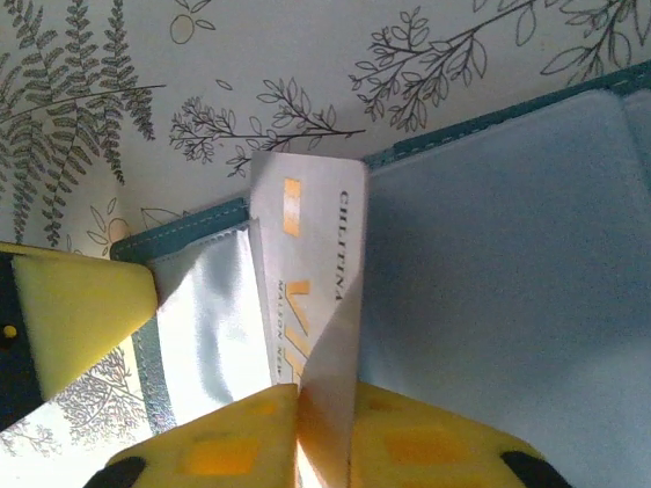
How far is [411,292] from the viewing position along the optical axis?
3.92 inches

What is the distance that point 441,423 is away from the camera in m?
0.073

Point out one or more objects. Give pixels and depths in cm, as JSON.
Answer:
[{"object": "white credit card", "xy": [311, 247], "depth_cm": 8.0}, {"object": "holder", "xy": [498, 257], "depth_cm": 8.8}]

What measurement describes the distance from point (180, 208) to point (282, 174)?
53 millimetres

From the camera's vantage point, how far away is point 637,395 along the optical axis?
0.083 metres

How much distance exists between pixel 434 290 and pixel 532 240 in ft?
0.072

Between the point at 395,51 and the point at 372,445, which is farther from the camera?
the point at 395,51

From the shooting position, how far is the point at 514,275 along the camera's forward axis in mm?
87

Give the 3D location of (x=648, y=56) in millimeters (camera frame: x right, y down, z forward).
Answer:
(57, -33, 80)

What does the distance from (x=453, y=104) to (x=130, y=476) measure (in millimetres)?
88

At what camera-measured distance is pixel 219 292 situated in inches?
4.84

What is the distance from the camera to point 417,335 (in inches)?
3.96

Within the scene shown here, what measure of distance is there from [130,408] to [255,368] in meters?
0.067

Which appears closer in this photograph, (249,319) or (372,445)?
(372,445)

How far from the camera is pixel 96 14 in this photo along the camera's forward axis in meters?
0.136

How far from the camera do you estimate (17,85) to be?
6.23 inches

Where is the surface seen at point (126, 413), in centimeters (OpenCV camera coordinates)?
(-7.0, 6.0, 15.9)

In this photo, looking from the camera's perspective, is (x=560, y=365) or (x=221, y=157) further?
(x=221, y=157)
